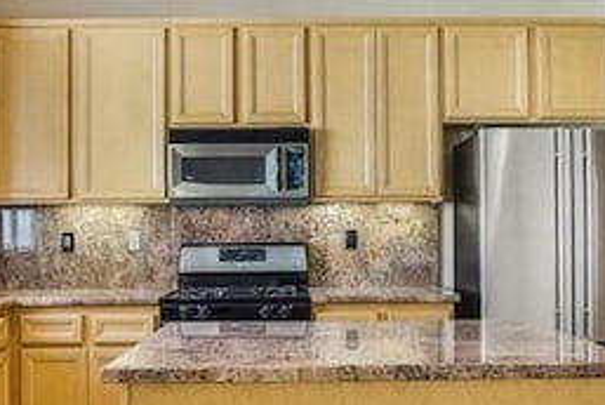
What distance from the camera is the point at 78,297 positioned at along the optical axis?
13.3ft

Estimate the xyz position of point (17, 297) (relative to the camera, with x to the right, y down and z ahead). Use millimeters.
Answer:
(-1451, 494, 4080)

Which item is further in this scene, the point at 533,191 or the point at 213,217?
the point at 213,217

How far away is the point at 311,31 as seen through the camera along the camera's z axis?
175 inches

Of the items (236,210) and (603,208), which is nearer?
(603,208)

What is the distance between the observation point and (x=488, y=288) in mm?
3940

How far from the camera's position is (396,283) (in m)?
4.68

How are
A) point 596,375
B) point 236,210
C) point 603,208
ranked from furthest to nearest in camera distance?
point 236,210 → point 603,208 → point 596,375

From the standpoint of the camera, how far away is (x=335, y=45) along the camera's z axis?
4.45 metres

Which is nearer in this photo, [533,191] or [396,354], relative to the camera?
[396,354]

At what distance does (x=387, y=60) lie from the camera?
4.45m

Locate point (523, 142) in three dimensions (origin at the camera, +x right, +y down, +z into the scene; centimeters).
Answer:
(109, -28, 399)

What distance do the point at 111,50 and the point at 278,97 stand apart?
93cm

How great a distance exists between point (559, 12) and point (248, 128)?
1.93 meters

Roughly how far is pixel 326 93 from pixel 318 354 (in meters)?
2.68

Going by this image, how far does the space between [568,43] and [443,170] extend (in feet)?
3.11

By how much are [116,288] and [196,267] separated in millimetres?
492

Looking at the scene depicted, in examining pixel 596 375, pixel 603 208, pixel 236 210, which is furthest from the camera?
pixel 236 210

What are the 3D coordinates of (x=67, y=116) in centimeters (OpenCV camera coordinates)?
(-126, -45, 442)

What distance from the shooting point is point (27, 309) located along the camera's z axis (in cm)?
405

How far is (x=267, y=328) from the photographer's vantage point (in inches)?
96.7

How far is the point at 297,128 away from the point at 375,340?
2.32m

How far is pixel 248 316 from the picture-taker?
13.1 feet
